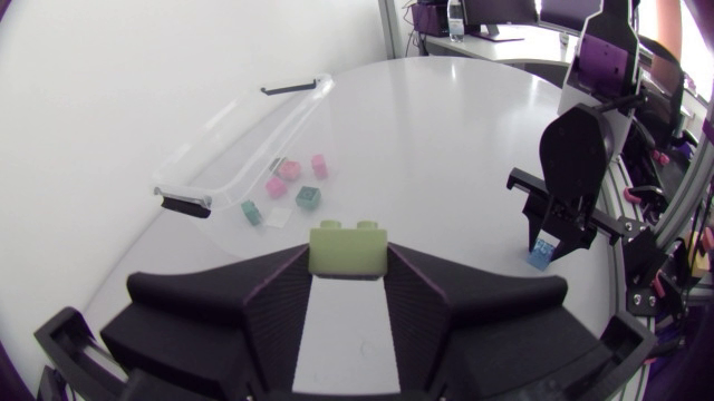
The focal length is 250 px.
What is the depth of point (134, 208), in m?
0.444
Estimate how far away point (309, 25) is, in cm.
82.4
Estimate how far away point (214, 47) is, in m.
0.545
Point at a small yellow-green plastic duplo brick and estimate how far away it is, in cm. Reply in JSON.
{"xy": [348, 250], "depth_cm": 10.0}
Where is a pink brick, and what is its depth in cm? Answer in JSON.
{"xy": [276, 187], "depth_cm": 29.9}
